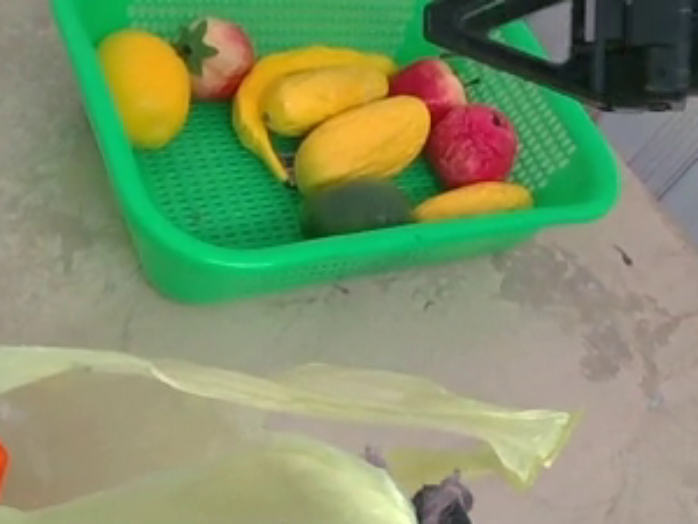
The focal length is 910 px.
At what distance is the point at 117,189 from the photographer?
49.0cm

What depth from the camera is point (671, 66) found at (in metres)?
0.308

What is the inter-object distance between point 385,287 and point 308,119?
0.131 m

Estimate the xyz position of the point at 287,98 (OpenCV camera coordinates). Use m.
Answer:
(-0.043, -0.115, 0.635)

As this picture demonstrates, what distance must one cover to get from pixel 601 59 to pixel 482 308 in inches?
14.33

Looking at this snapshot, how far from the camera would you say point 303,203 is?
62.1cm

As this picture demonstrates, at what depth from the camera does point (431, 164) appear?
713mm

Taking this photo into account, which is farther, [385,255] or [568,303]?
[568,303]

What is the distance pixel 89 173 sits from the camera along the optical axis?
60.5cm

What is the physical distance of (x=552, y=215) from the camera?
2.013ft

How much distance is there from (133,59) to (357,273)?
0.205 meters

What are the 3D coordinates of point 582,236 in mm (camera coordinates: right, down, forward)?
(198, -22, 760)

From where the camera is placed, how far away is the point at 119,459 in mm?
462

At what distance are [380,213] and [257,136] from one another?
0.353 ft

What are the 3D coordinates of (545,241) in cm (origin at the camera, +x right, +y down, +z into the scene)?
(16.2, -1.8, 73.7)

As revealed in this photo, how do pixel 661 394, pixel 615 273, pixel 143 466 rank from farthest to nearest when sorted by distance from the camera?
pixel 615 273 > pixel 661 394 > pixel 143 466

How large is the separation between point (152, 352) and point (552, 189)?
33.2 cm

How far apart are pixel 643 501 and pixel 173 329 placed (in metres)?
0.338

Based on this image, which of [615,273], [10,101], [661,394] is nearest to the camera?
[10,101]

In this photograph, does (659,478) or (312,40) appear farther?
(312,40)

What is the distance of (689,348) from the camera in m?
0.731

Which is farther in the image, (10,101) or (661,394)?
(661,394)

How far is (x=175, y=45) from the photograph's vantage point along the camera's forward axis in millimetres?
636
